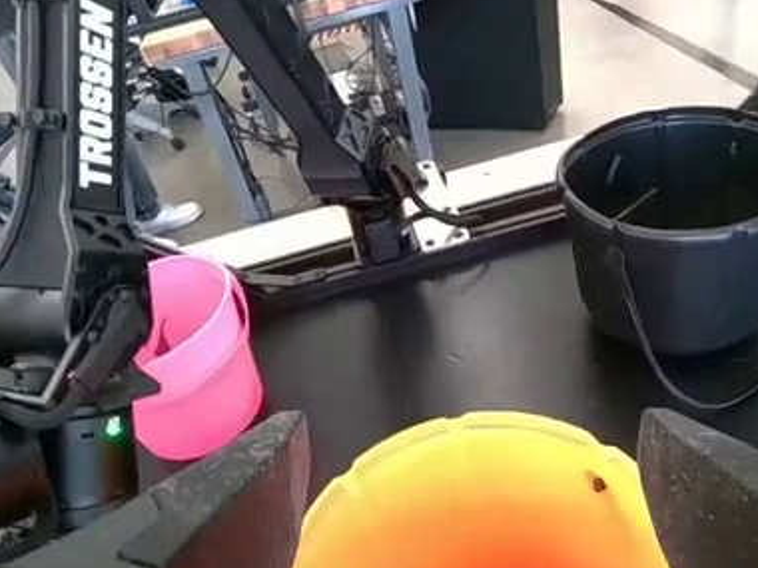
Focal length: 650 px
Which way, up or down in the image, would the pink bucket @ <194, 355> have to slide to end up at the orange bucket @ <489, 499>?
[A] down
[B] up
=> [A]
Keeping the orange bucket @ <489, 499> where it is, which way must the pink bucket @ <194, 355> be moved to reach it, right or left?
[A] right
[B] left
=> [A]
